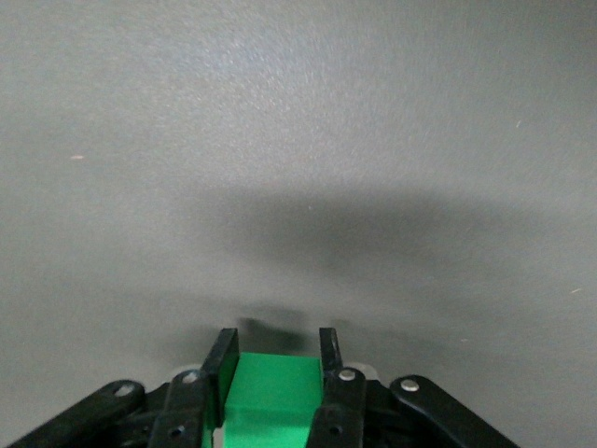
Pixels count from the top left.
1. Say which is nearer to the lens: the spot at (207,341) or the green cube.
The green cube.
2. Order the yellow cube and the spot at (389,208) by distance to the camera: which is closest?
I don't see any yellow cube in this image.
